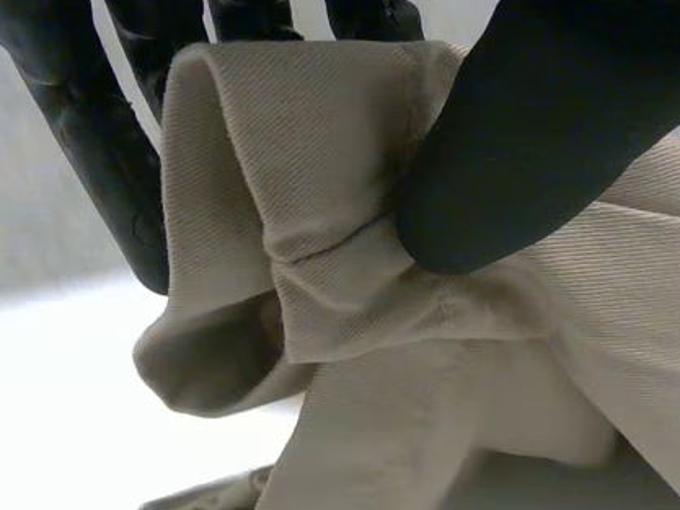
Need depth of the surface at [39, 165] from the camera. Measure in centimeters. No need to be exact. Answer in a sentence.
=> Measured from the camera, the surface at [39, 165] is 62 cm away.
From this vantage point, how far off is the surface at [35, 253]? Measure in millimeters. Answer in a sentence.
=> The z-distance from the camera to the surface at [35, 253] is 632 mm.
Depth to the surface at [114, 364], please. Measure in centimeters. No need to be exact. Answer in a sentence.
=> The surface at [114, 364] sits 44 cm from the camera.
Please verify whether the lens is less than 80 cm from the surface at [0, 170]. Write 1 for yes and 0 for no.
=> 1
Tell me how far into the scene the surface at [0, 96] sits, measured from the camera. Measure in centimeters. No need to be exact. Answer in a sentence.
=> The surface at [0, 96] lies at roughly 59 cm from the camera.
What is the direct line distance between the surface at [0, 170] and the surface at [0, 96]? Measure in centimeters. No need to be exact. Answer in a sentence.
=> distance from the surface at [0, 170] to the surface at [0, 96] is roughly 7 cm
